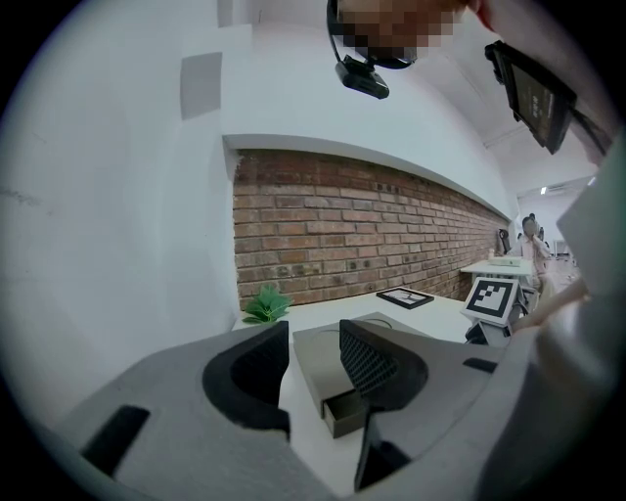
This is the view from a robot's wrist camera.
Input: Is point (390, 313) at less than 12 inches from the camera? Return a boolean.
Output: false
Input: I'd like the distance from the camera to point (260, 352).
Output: 65 millimetres
